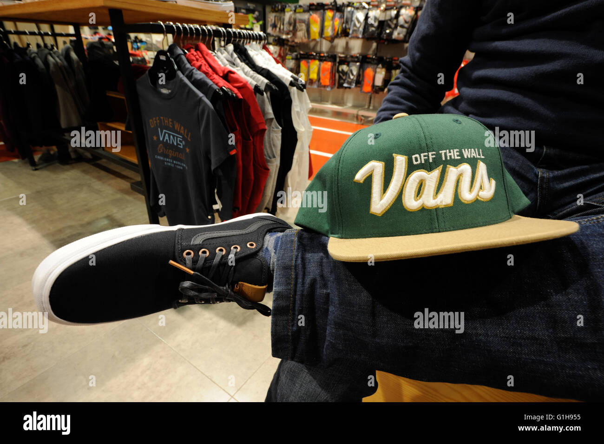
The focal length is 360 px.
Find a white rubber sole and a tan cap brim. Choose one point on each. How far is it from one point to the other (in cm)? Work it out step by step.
White rubber sole: pixel (93, 247), depth ~ 35.2 cm
Tan cap brim: pixel (450, 240), depth ~ 27.0 cm
Gap in the image plane ~ 31.7 cm
Depth gap = 35.2 - 27.0 = 8.2 cm
Straight-line distance = sqrt(gap in the image plane**2 + depth gap**2) = sqrt(31.7**2 + 8.2**2) = 32.7 cm
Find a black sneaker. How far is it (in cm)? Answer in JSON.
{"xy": [156, 269], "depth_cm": 36.2}
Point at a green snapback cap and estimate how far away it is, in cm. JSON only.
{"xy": [421, 194], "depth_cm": 29.5}
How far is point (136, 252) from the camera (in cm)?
35.8
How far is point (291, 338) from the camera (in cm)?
32.4
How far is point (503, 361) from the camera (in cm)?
28.3
